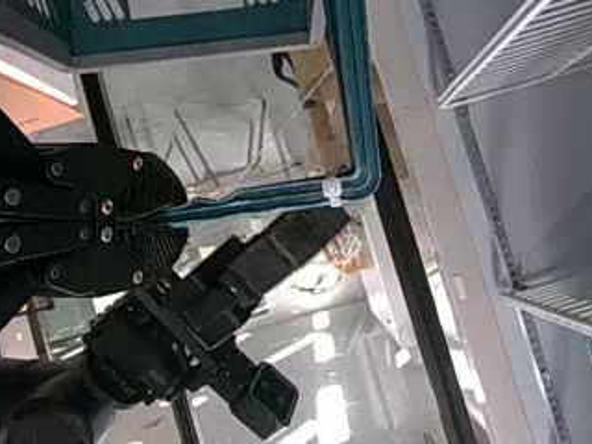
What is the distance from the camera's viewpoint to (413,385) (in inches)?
55.62

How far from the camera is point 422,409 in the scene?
1.408m

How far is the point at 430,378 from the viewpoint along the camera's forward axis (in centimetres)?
139.6

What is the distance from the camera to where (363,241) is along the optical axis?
1398 mm

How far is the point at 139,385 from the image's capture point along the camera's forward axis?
0.878 feet

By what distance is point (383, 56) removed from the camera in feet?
2.048

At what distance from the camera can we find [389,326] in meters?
1.415

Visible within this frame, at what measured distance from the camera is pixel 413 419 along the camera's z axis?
1411 mm
